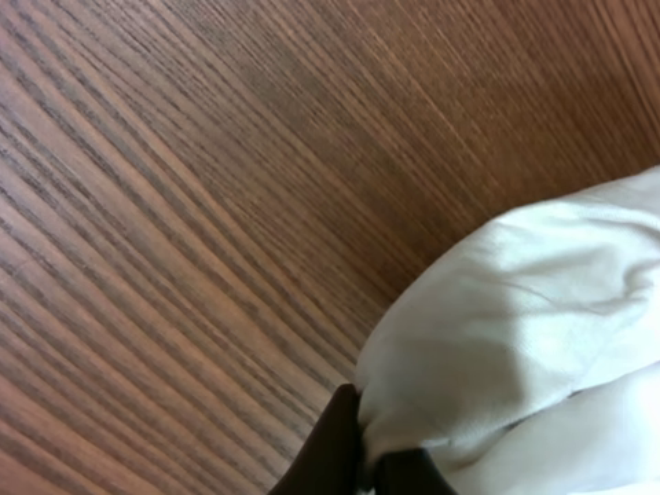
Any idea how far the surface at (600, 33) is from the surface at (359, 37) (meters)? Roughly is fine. 0.08 meters
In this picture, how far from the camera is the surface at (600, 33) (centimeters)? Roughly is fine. 13 centimeters
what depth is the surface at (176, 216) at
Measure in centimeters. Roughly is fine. 13 centimeters
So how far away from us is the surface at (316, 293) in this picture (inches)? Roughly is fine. 6 inches
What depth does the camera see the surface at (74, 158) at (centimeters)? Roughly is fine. 12 centimeters
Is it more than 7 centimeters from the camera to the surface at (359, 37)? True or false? true
